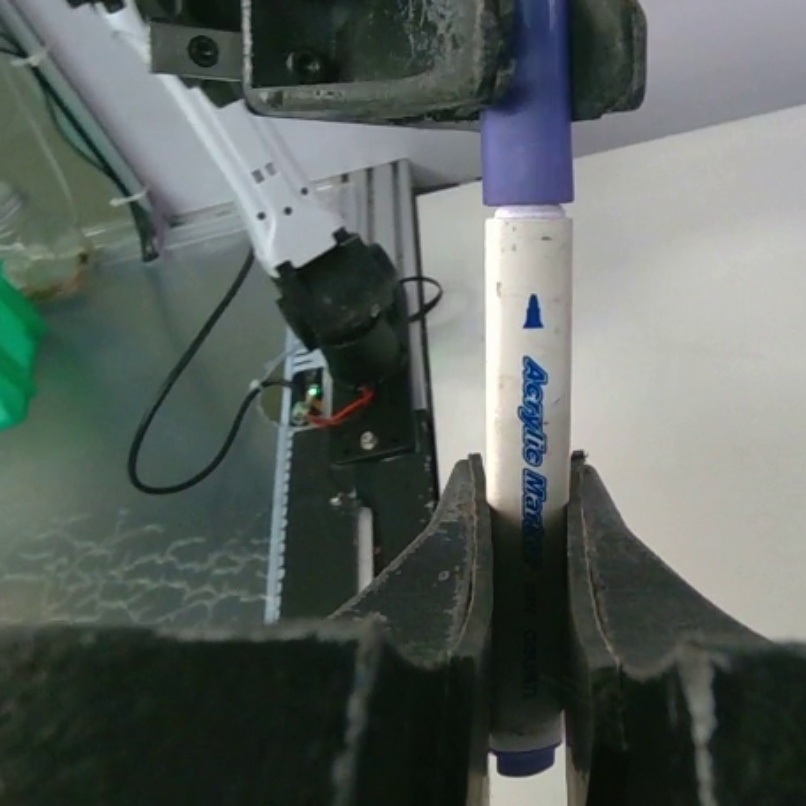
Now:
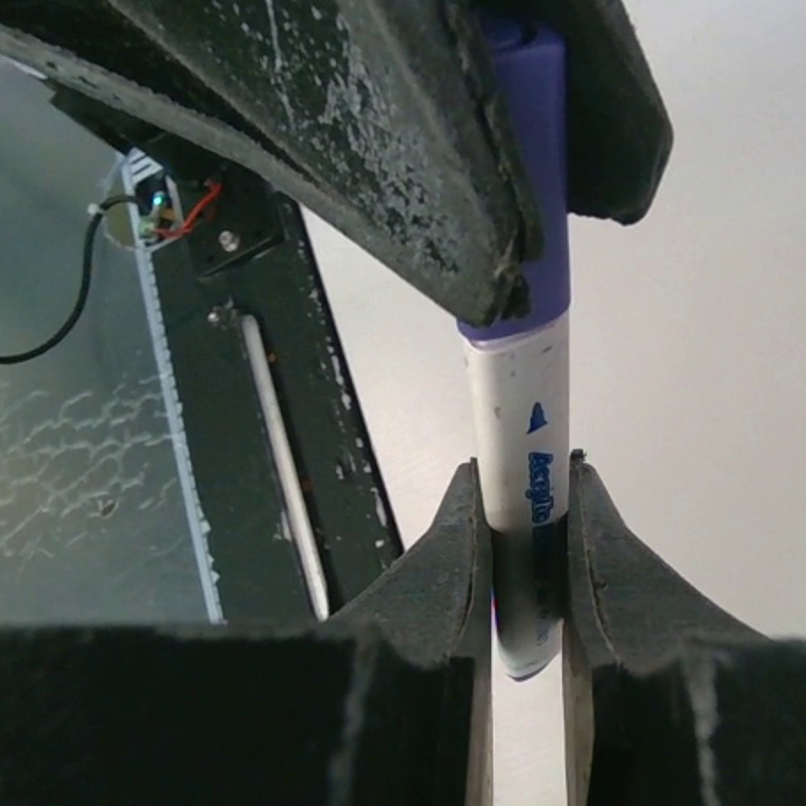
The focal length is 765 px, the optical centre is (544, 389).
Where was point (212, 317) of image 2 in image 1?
[335, 501]
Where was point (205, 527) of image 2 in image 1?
hidden
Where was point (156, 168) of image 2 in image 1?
[317, 365]
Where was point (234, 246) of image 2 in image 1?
[370, 446]
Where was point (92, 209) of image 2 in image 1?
[254, 384]
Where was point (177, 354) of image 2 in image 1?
[293, 525]
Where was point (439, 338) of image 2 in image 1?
hidden
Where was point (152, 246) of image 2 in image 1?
[296, 427]
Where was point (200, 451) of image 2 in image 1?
[290, 618]
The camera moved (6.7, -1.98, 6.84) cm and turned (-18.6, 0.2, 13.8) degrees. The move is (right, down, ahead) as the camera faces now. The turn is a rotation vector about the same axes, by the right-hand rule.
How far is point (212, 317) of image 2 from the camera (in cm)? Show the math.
In image 1: (335, 501)
Lens distortion: small
With the camera's turn undone = (335, 501) rotated by (18.6, -0.2, -13.8) degrees = (336, 300)
Shift in x = 336 - 212 = 124 px
Pixels from centre = 336 - 544 = -208 px
Depth = (focal length * move right - pixels from centre * move ahead) / shift = (765 * 6.7 - (-208) * 6.84) / 124 = (5125.5 - (-1422.72)) / 124 = 6548.22 / 124 = 52.8 cm
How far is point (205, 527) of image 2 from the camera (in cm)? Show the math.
In image 1: hidden, so can't triangulate
Depth: about 48.3 cm
